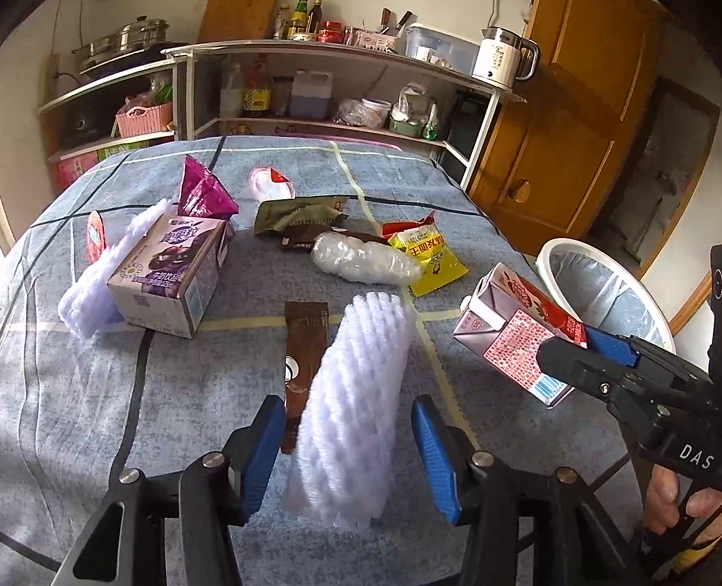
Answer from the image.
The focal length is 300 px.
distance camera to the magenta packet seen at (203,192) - 0.177 m.
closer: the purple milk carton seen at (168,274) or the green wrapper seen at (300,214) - The purple milk carton.
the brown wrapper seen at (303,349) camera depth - 0.155 m.
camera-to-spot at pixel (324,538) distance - 0.086 m.
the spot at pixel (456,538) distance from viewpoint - 0.093 m.
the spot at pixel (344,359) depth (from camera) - 0.120 m.
